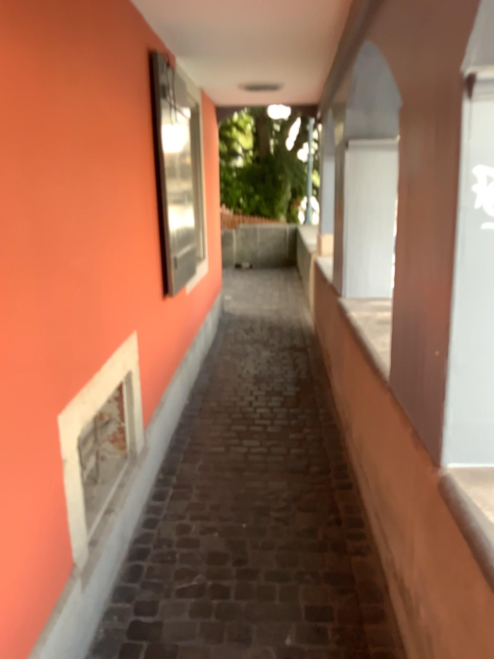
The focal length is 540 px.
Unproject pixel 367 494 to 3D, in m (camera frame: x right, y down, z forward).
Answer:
(0.51, 0.70, 2.30)

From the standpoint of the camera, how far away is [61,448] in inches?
62.1

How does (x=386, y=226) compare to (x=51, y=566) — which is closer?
(x=51, y=566)

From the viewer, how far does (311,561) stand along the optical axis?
82.6 inches

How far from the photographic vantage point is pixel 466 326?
50.5 inches

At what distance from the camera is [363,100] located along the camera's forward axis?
313 centimetres

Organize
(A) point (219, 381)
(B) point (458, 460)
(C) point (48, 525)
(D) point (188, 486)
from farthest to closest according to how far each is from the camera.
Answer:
1. (A) point (219, 381)
2. (D) point (188, 486)
3. (C) point (48, 525)
4. (B) point (458, 460)

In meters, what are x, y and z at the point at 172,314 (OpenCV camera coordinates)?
(-0.46, -0.08, 3.32)

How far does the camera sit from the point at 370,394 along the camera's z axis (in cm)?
221

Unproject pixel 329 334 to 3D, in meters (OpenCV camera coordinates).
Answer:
(0.56, 0.05, 3.71)

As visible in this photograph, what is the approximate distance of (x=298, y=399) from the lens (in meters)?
3.65

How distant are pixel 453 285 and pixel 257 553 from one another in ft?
4.58

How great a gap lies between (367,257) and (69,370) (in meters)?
2.18

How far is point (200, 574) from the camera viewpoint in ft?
6.69

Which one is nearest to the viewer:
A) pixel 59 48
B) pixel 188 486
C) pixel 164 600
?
pixel 59 48

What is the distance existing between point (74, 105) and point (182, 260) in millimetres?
1737

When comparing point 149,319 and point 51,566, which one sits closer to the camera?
point 51,566

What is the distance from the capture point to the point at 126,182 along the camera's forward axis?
233 cm

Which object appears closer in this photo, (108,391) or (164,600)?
(164,600)

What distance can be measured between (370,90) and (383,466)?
202 centimetres

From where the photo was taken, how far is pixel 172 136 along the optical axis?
3.17 m

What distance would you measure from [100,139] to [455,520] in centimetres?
167

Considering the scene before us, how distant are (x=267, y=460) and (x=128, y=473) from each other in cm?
79
